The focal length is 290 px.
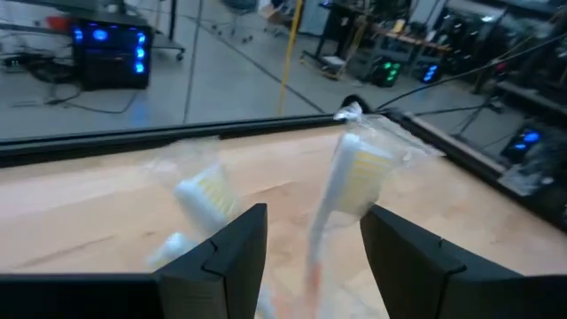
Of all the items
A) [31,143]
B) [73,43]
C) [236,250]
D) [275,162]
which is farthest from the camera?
[73,43]

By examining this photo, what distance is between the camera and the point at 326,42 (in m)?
4.83

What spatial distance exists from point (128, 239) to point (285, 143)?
27.8 centimetres

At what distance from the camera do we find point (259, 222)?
0.09 metres

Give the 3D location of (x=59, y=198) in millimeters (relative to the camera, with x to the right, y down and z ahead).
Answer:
(-205, 33, 258)

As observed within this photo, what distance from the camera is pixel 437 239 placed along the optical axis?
7.4 cm

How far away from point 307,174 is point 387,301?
1.086ft

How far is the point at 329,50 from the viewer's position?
15.913 ft

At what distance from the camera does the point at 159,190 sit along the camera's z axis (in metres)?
0.30

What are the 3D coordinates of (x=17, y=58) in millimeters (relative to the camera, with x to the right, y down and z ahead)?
(-1946, -756, 2061)

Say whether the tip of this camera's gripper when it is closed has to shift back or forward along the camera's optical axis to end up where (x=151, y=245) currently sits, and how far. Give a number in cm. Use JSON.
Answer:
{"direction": "forward", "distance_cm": 13.9}

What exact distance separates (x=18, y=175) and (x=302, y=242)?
280 millimetres

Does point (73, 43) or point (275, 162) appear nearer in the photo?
point (275, 162)

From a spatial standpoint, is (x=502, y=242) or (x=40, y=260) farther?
(x=502, y=242)

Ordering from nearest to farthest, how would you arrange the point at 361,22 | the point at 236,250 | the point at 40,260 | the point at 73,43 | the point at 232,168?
the point at 236,250, the point at 40,260, the point at 232,168, the point at 73,43, the point at 361,22

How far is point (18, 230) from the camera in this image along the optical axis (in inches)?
8.77

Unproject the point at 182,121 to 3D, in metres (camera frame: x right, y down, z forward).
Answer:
(-0.750, -0.293, 2.071)

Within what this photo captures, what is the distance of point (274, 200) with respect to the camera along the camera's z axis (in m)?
0.34

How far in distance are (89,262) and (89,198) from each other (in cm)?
7.3

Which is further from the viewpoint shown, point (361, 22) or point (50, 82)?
point (361, 22)

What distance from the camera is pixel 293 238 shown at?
30.4 centimetres

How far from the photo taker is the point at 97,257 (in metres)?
0.22

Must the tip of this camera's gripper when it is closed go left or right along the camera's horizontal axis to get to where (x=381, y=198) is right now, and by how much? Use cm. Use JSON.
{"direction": "right", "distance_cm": 13.0}

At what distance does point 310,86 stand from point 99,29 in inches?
93.13

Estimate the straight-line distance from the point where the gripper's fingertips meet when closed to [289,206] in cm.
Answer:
23.6

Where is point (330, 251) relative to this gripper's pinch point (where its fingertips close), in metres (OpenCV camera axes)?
(0.038, 0.075, 0.196)

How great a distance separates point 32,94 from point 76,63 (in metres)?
0.39
